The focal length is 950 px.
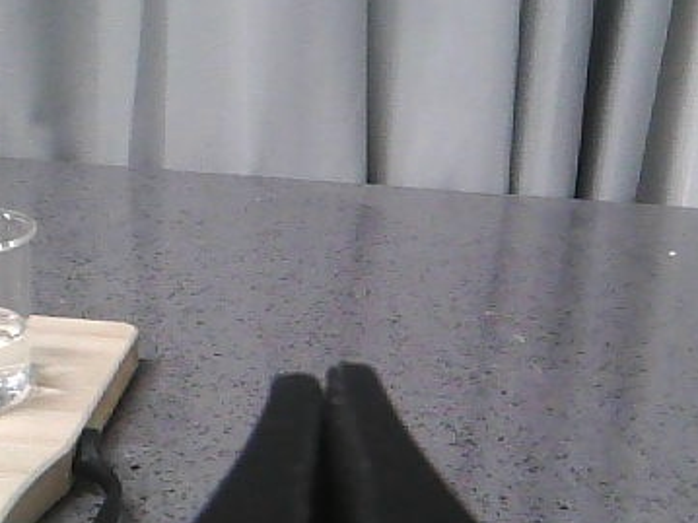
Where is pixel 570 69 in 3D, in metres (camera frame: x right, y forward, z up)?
(0.164, 0.699, 0.142)

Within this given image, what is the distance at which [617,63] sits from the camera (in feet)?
2.325

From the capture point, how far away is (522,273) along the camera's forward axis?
0.558 metres

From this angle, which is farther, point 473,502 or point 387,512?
point 473,502

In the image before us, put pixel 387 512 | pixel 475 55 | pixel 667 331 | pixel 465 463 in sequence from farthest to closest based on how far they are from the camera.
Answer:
pixel 475 55
pixel 667 331
pixel 465 463
pixel 387 512

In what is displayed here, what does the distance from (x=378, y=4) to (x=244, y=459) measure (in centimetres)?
63.8

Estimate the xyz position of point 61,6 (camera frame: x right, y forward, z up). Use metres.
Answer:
(-0.215, 0.695, 0.190)

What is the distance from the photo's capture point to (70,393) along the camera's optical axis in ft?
1.125

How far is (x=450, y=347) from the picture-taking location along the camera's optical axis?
45.1 centimetres

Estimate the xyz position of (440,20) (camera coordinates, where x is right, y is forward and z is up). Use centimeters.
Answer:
(6.7, 69.0, 17.7)

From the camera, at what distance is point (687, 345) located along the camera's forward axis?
47.5 cm

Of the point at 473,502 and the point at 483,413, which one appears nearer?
the point at 473,502

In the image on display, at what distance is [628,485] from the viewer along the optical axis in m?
0.350

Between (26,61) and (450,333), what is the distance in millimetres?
413

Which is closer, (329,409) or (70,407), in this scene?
(329,409)

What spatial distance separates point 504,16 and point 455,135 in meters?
0.096

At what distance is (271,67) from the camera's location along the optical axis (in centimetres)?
69.9

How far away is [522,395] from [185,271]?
0.202 meters

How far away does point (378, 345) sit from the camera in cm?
44.7

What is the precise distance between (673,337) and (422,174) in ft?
0.955

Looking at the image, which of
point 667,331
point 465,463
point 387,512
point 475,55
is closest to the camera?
point 387,512

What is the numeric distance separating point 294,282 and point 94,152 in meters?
0.298

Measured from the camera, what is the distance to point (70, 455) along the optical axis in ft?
1.026
